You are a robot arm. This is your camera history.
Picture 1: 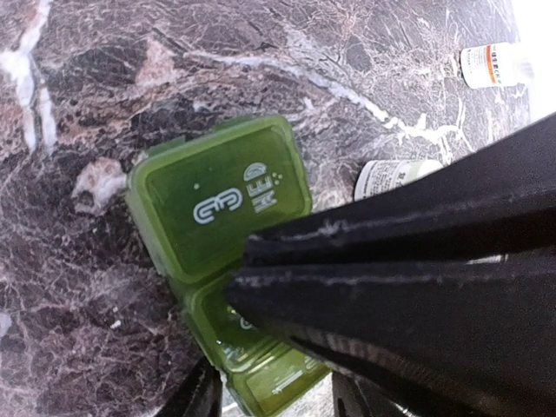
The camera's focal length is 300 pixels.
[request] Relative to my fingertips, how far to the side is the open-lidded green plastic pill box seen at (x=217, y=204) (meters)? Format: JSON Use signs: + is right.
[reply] {"right_m": -0.013}
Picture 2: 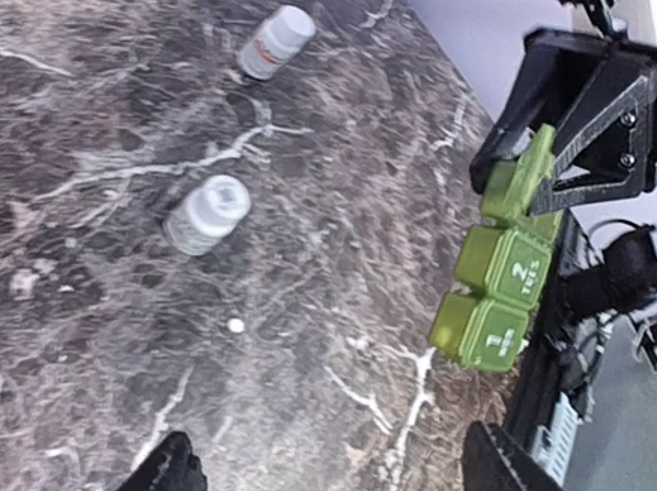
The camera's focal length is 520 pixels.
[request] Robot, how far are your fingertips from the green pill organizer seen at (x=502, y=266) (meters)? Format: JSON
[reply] {"answer_m": 0.123}
